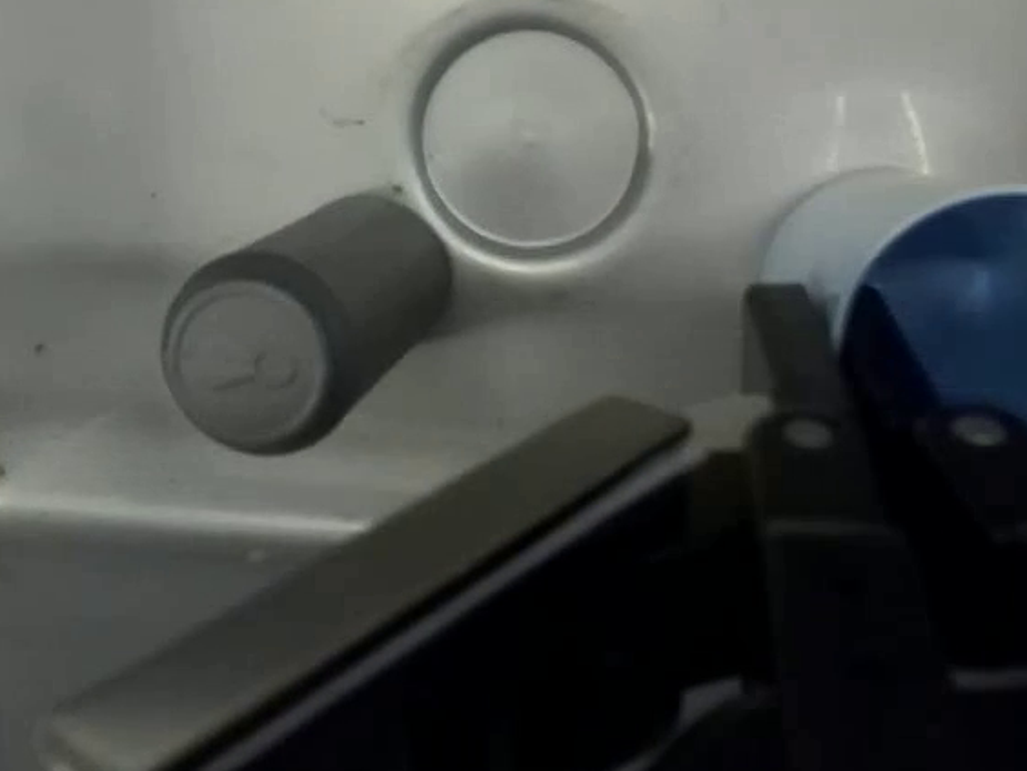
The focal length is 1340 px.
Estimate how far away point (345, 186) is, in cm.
23.0
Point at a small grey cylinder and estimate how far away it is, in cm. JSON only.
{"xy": [303, 312], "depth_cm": 17.1}
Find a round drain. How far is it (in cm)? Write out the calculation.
Pixel: (528, 130)
Edge pixels: (416, 141), (645, 141)
Apparent size = 645 − 416 = 229 px
Actual size ≈ 3.9 cm
Depth = focal length × actual size ÷ apparent size = 1340 × 3.9 ÷ 229 = 22.8 cm
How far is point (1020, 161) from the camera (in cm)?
21.6
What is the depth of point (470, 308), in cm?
23.2
